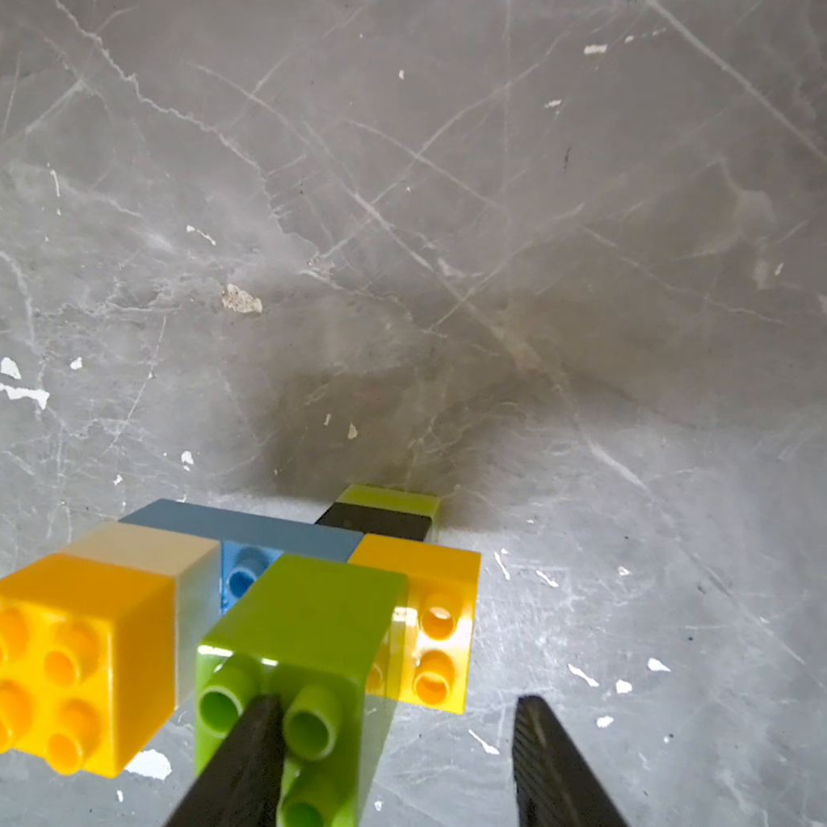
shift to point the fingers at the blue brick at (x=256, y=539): Left: 3.5 cm / up: 0.2 cm.
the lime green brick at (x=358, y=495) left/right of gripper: Left.
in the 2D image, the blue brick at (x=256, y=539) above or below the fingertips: Above.
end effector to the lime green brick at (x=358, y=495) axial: 8.6 cm.
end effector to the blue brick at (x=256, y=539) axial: 4.5 cm.
